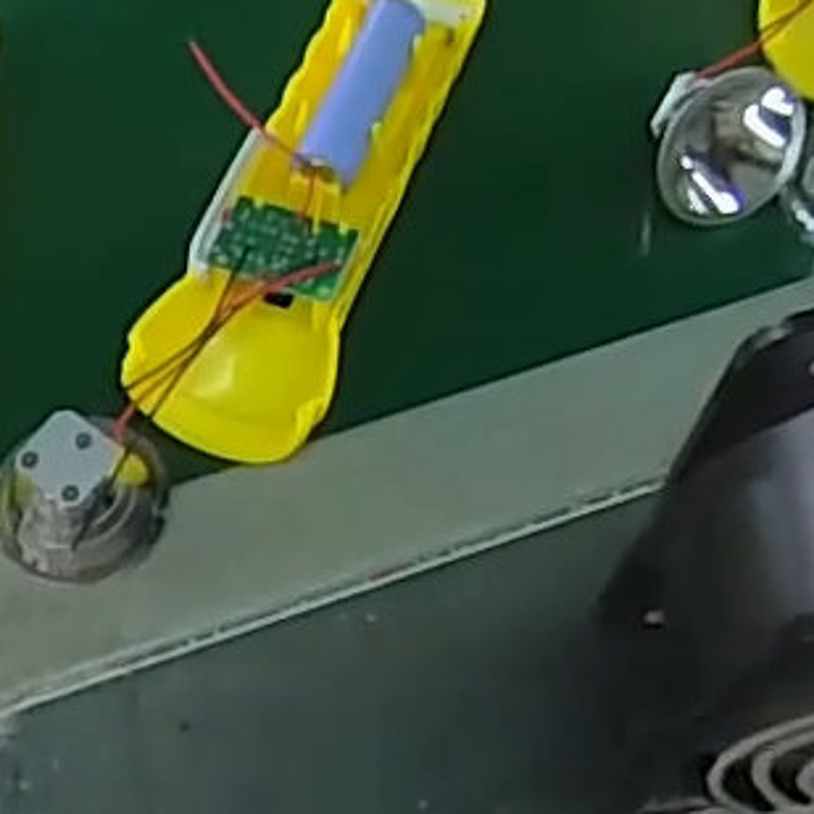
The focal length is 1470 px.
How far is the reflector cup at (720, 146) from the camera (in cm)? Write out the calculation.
Endpoints: (728, 69), (728, 224)
Actual size ≈ 4.4 cm
Size in the image = 224 − 69 = 155 px
Distance = focal length × actual size ÷ size in the image = 1470 × 4.4 ÷ 155 = 41.7 cm
